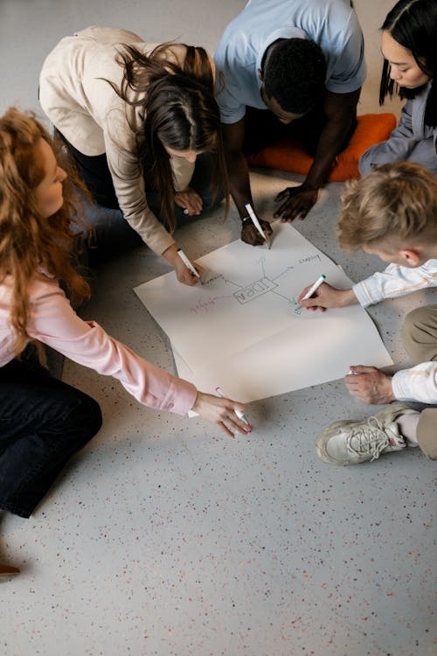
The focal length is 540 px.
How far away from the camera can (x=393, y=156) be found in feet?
4.61

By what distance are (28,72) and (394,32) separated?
1.45 m

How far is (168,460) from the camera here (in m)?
1.15

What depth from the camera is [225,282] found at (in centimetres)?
134

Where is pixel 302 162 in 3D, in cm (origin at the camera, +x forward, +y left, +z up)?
(154, -24, 48)

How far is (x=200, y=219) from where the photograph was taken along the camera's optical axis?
151 cm

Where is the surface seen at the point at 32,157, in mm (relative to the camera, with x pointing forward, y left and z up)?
(800, 276, 253)

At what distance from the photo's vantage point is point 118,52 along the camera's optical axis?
1.10 metres

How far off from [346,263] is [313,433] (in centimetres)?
47

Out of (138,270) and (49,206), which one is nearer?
(49,206)

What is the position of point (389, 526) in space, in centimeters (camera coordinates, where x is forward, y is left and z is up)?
(104, -33, -39)

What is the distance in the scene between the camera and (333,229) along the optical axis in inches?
56.7

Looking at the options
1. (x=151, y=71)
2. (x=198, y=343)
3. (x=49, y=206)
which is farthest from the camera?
(x=198, y=343)

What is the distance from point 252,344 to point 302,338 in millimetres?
116

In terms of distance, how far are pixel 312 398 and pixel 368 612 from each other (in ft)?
1.38

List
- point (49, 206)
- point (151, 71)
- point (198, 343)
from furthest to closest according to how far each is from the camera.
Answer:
1. point (198, 343)
2. point (151, 71)
3. point (49, 206)

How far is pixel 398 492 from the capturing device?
1.08 meters

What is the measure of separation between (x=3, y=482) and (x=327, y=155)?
1108mm

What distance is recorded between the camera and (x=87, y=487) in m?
1.13

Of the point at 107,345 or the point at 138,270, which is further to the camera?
the point at 138,270

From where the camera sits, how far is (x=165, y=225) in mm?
1446

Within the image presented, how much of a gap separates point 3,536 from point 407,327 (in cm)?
95

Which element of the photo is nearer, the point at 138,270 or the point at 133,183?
the point at 133,183
